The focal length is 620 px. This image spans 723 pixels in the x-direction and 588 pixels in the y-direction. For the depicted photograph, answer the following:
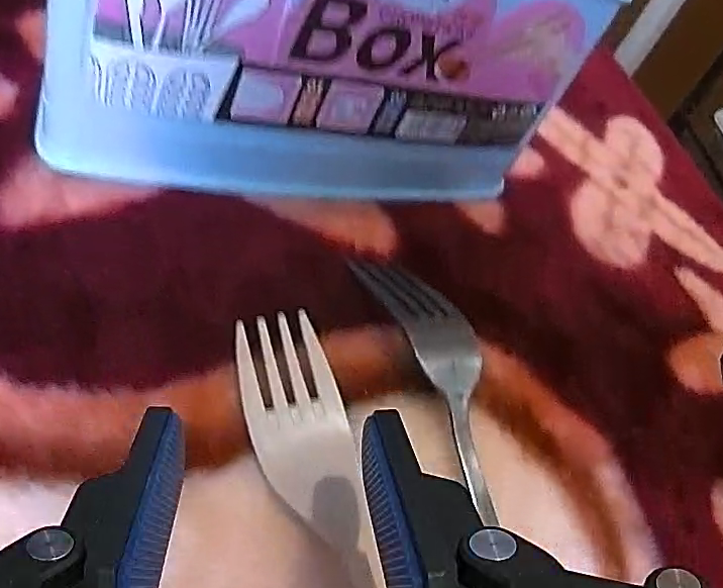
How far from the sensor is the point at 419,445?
164 millimetres

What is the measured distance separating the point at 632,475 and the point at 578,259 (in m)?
0.098

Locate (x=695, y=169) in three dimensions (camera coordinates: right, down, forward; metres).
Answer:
(0.232, -0.081, 0.380)

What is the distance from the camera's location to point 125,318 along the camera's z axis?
0.155m

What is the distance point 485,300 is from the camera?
0.214m

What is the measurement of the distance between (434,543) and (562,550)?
0.099 m

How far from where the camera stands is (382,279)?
193 mm

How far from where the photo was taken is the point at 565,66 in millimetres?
207

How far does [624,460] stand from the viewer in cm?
19.2

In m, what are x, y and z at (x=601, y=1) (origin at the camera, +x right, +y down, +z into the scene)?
(0.084, -0.097, 0.184)

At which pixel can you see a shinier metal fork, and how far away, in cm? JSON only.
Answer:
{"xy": [432, 339], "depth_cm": 17.1}

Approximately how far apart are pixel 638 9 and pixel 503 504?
159.8cm

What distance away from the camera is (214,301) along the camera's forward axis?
6.72 inches

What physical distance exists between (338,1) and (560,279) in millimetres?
139

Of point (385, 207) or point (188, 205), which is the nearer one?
point (188, 205)

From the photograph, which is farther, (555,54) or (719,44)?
(719,44)

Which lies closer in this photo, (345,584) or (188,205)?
(345,584)

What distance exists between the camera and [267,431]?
149 millimetres
